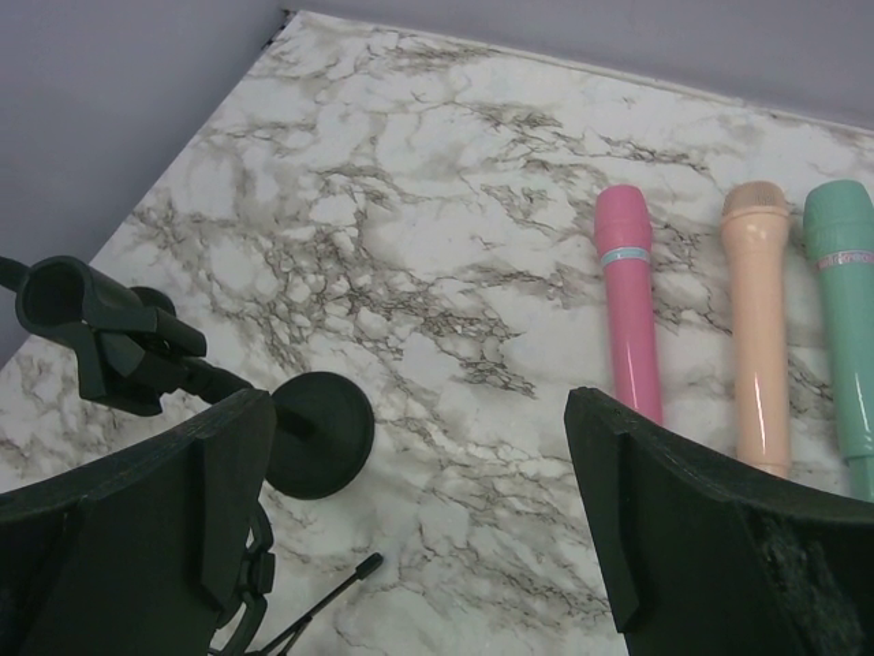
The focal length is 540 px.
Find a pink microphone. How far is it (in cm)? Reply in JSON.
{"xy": [623, 231], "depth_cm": 41.9}
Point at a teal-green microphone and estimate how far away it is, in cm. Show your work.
Location: (839, 211)
Edge pixels: (838, 181), (838, 443)
Size in pixels = 443 - 181 = 262 px
Actual size ≈ 18.9 cm
Distance from the camera = focal length × actual size / size in pixels = 540 × 18.9 / 262 = 39.0 cm
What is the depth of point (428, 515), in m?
0.413
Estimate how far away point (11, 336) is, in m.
0.642
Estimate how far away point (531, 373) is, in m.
0.436
